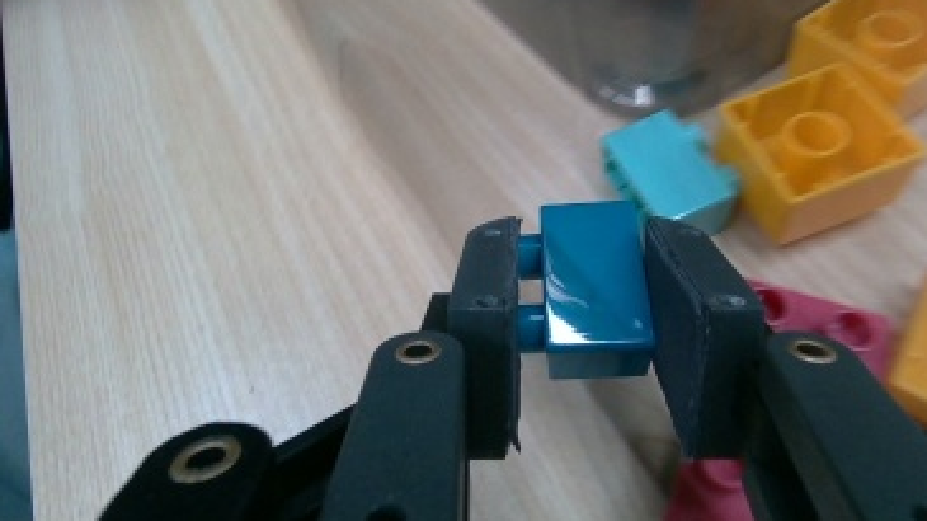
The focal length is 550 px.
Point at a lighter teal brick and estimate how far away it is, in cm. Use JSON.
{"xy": [666, 176], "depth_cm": 13.2}
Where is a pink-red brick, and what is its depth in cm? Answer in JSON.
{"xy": [824, 318], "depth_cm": 11.0}
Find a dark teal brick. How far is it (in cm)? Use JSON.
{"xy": [590, 290], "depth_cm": 9.3}
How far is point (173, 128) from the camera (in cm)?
19.8
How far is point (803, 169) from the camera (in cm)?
12.3
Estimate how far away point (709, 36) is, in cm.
13.4
